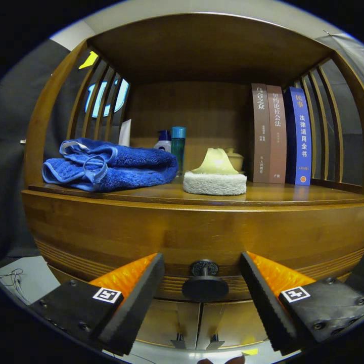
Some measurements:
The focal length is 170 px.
How far away does point (118, 257) sit from the point where this was shot?
A: 0.066 meters
B: 0.144 meters
B
I want to know how far point (271, 213) is from the camera.
A: 0.124 meters
B: 0.440 meters
C: 0.234 meters
A
0.21 meters — is point (121, 84) closer than that to the camera?
A: No
B: Yes
A
Pick the nearer of point (251, 227) and point (162, 159).
A: point (251, 227)
B: point (162, 159)
A
I'd like to know the distance between point (121, 84) and point (182, 207).
A: 0.514 meters
B: 0.132 meters
C: 0.067 meters
D: 0.261 meters
A
